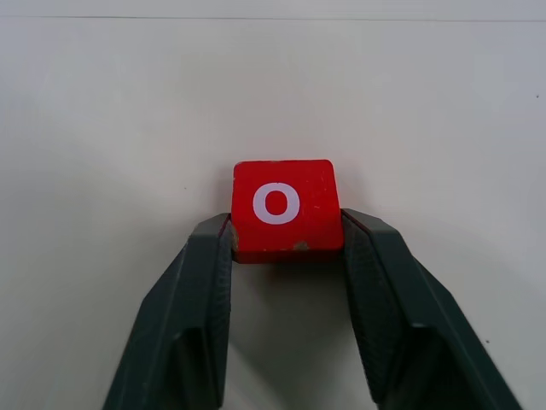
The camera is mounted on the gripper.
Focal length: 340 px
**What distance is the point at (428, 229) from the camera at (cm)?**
10.7 cm

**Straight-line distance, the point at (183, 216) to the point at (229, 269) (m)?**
0.032 m

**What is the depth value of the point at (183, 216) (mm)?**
111 mm

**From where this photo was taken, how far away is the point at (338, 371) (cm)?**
8.5 cm

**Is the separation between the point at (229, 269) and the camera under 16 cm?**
yes

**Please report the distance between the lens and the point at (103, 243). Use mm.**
104 mm

